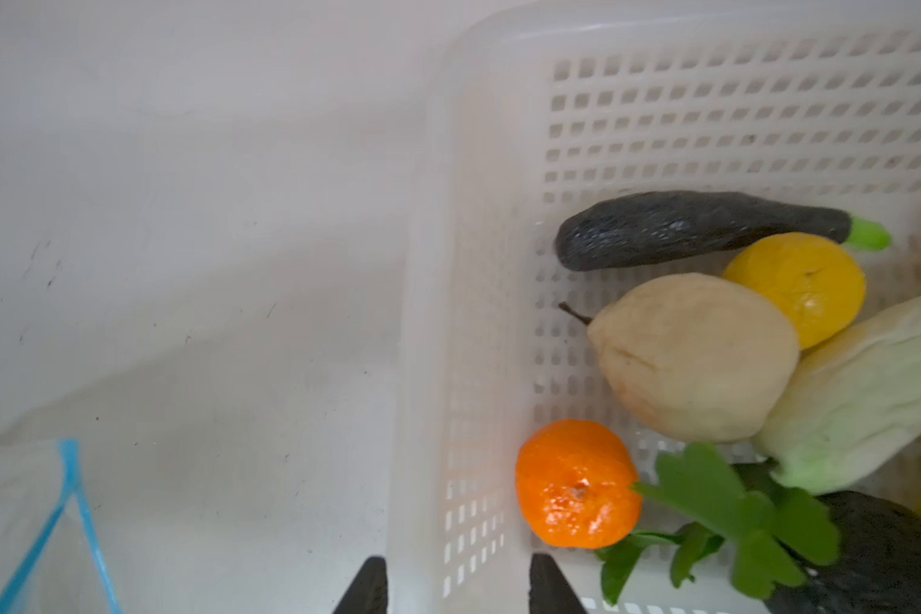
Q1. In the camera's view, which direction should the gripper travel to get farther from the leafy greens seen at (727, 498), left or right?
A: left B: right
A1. A

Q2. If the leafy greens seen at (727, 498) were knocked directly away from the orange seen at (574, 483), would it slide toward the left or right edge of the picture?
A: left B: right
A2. B

